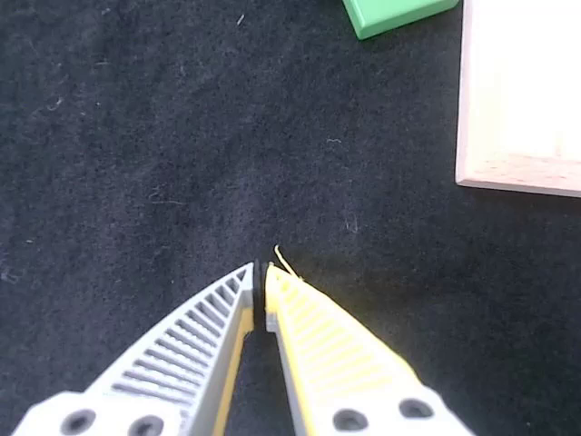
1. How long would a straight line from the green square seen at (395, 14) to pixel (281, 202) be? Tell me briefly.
~0.073 meters
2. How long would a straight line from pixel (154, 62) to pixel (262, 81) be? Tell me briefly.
~0.039 meters
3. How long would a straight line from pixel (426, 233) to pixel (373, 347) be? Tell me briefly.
~0.059 meters
